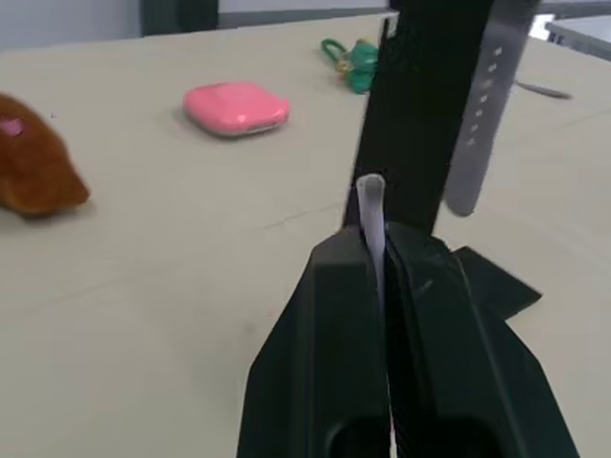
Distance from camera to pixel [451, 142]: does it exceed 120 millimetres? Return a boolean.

True

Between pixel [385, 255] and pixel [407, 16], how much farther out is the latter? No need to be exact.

104 millimetres.

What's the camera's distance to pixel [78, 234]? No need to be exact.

336 millimetres.

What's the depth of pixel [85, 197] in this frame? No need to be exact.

342 millimetres.

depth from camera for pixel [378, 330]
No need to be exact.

67 millimetres.

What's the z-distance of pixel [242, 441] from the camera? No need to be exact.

62 millimetres.

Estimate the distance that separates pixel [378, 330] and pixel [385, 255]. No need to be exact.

20 millimetres.

